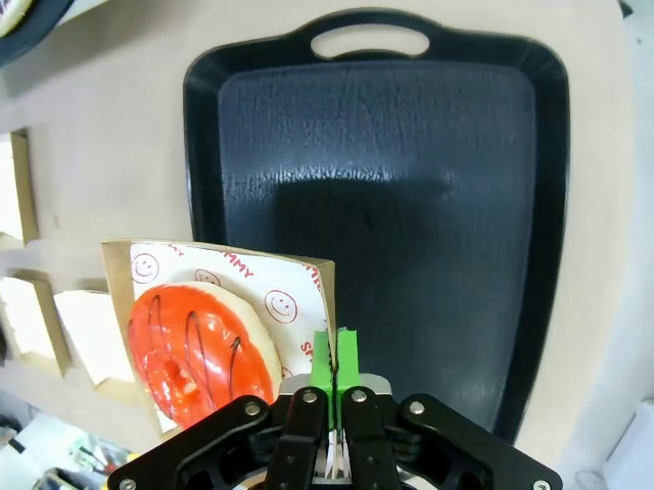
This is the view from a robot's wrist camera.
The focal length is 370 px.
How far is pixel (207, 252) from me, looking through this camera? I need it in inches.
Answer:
Maybe 6.3 inches.
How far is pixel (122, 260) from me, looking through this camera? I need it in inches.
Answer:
Maybe 6.7 inches.
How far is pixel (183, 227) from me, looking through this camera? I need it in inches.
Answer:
Maybe 12.3 inches.
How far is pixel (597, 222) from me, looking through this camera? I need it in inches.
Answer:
Maybe 9.8 inches.
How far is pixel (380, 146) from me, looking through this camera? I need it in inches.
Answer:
Maybe 10.4 inches.
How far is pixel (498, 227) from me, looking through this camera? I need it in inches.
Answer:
Maybe 10.3 inches.
